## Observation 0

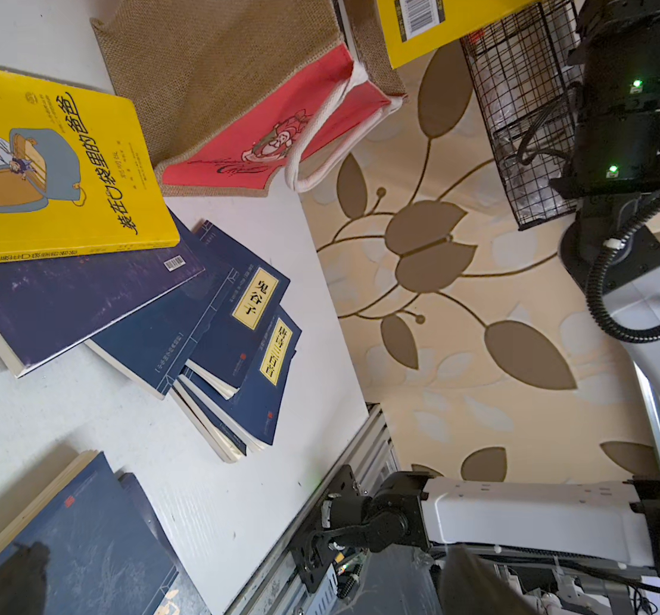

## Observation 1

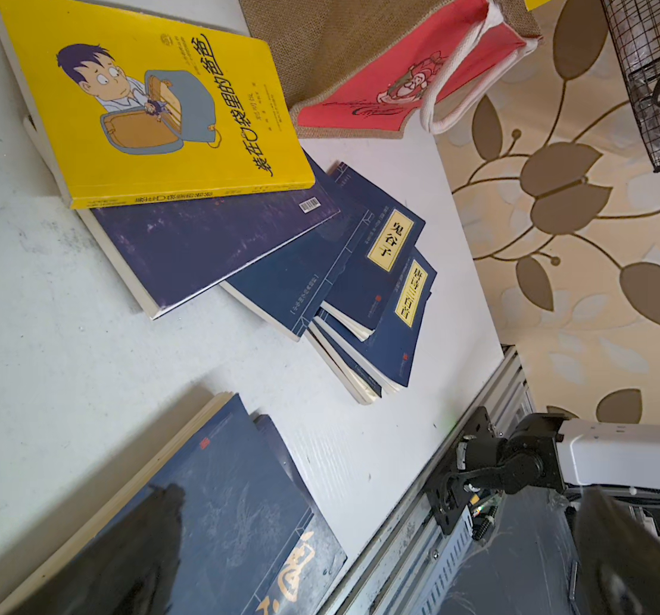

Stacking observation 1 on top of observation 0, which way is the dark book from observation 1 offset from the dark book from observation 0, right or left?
Right.

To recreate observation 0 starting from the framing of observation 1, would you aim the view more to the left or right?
Right.

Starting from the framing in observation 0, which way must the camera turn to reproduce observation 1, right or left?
Left.

